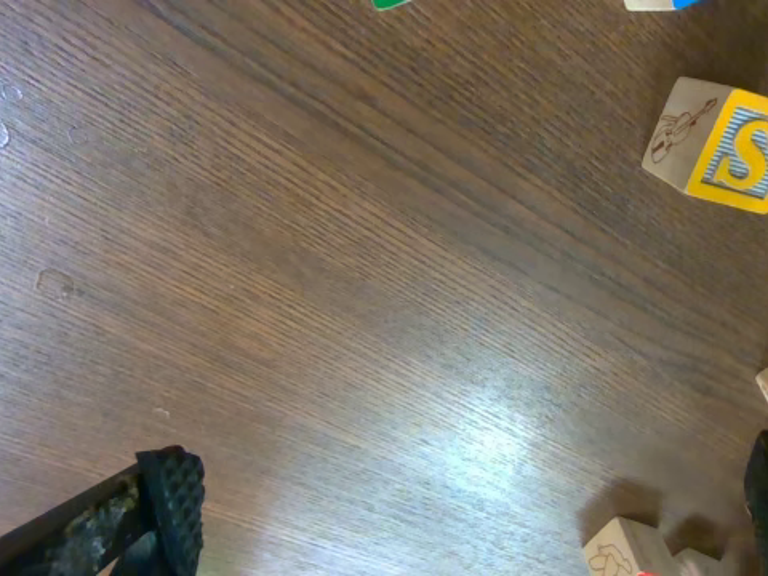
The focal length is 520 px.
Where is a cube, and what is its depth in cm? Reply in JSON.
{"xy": [733, 136], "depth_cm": 14.3}
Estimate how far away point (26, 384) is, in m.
0.193
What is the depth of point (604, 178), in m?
0.177
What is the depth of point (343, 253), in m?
0.180
